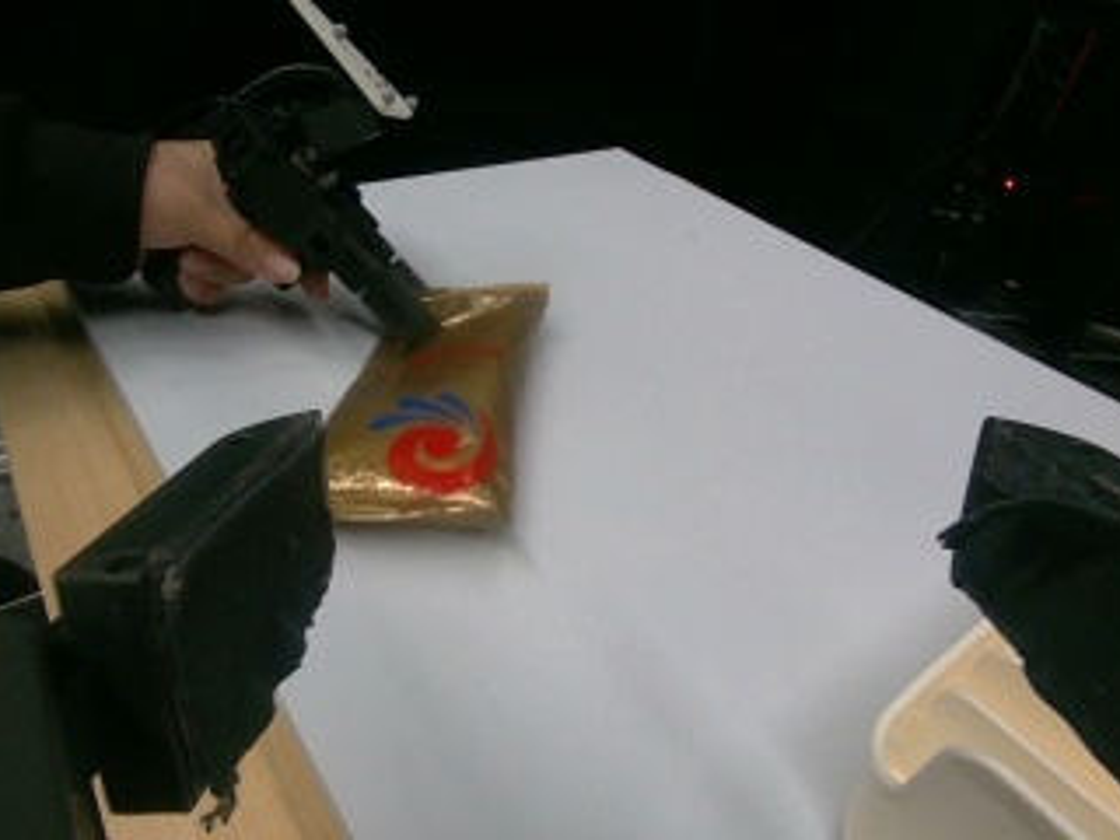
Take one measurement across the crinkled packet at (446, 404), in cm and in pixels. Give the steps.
Physical size ≈ 7.8 cm
Endpoints: (341, 401), (513, 406)
Size in pixels = √((513 - 341)² + (406 - 401)²) = 172 px
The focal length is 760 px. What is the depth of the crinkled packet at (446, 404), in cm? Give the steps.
Distance = focal length · physical size / size in pixels = 760 · 7.8 / 172 = 34.5 cm
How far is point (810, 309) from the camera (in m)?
0.527
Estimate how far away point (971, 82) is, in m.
1.419
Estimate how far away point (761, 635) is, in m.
0.296
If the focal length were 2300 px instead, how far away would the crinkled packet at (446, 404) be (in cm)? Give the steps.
Distance = focal length · physical size / size in pixels = 2300 · 7.8 / 172 = 104.3 cm
